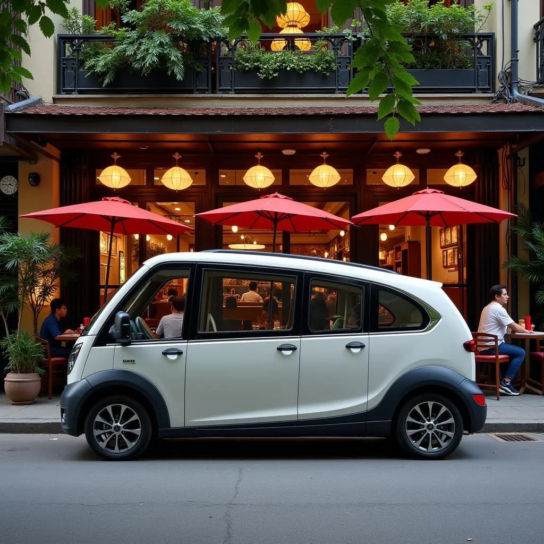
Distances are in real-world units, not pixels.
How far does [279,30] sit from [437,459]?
12143mm

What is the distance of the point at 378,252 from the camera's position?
12.3m

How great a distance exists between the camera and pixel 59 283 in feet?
38.0

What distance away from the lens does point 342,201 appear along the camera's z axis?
12.4 m

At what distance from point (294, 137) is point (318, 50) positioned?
2198 mm

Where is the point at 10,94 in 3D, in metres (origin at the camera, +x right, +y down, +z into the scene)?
(-4.93, -3.35, 11.68)

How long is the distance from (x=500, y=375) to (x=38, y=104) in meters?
9.87

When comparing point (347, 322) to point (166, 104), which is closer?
point (347, 322)

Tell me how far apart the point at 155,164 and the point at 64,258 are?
8.77ft

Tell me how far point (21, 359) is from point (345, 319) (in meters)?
5.71

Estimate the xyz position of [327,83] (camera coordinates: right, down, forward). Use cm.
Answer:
(110, -372, 1224)

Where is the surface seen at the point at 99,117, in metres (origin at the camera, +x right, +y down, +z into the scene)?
(-2.99, -2.67, 10.70)

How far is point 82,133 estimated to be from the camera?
10.8 meters

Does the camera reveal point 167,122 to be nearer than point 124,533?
No

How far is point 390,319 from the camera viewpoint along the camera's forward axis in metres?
6.71

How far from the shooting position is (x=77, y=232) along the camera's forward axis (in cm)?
1200

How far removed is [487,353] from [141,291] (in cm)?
657

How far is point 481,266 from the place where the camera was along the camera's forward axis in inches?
473

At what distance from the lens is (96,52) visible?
12203 millimetres

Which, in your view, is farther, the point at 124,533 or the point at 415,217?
the point at 415,217

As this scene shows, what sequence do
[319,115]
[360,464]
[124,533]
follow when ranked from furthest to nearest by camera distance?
[319,115] > [360,464] > [124,533]

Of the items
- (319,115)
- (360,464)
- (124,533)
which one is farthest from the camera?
(319,115)

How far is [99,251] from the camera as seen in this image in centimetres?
1231
